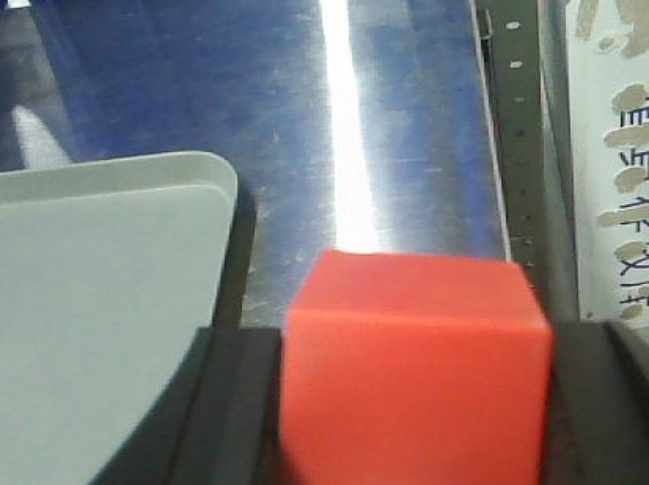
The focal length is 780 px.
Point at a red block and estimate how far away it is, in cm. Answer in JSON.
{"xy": [417, 353], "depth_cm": 9.6}
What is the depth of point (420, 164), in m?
0.394
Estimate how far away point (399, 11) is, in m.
0.490
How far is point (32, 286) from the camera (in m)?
0.375
